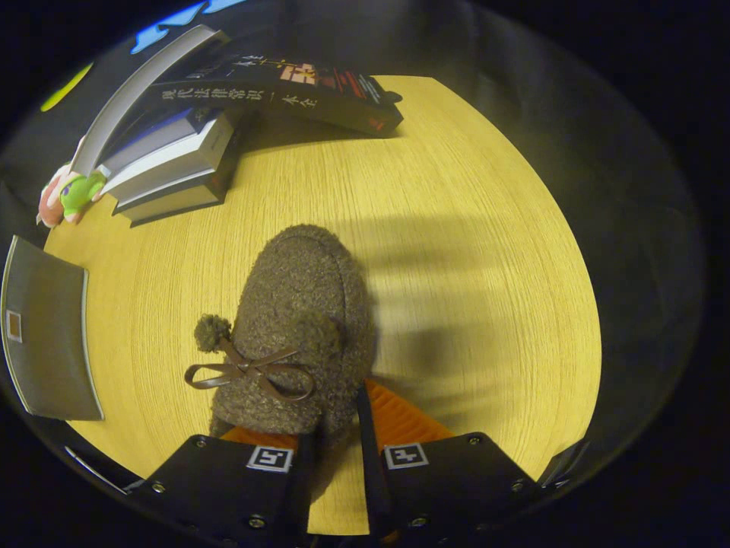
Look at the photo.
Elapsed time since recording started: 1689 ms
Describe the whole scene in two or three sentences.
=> A black gripper with orange pads reaches toward a fuzzy brown slipper decorated with a bow and pom-poms. Several thick books are stacked and leaning at the back left, next to small pink and green toys. A dark, curved-looking panel stands at the left edge, and the surroundings are dark.
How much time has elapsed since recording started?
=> 1689 ms have elapsed since recording started.
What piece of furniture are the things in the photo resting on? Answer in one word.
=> Table
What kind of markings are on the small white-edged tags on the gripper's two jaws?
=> Black-and-white square marker patterns
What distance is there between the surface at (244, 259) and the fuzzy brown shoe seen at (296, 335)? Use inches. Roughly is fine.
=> The distance of the surface at (244, 259) from the fuzzy brown shoe seen at (296, 335) is about 5 inches.
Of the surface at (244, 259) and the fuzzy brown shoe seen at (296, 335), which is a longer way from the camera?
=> Between the surface at (244, 259) and the fuzzy brown shoe seen at (296, 335), the more distant from the lens is the surface at (244, 259).
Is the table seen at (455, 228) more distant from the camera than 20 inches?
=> No
